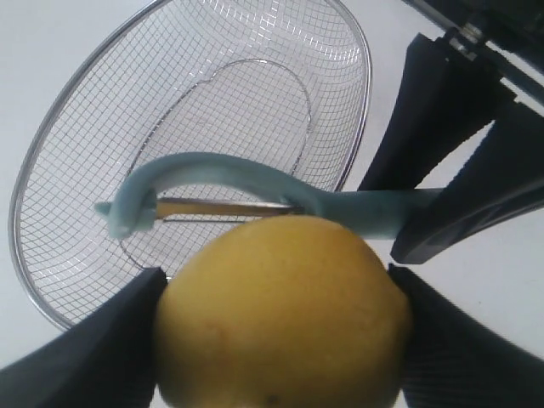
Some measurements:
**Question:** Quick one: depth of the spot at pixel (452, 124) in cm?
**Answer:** Roughly 15.9 centimetres.

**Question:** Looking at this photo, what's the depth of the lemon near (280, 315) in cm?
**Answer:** The depth is 8.2 centimetres.

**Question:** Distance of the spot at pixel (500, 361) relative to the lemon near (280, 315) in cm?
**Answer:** I'd say 3.9 centimetres.

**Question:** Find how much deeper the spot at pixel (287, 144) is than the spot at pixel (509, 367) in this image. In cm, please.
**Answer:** 28.5 centimetres.

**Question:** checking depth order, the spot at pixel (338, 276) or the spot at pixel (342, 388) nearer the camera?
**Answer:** The spot at pixel (342, 388) is the nearer one.

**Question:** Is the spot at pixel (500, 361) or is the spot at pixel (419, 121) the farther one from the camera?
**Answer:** The farther one is the spot at pixel (419, 121).

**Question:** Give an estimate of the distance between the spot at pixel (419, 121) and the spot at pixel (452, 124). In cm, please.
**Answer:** Around 1.2 centimetres.

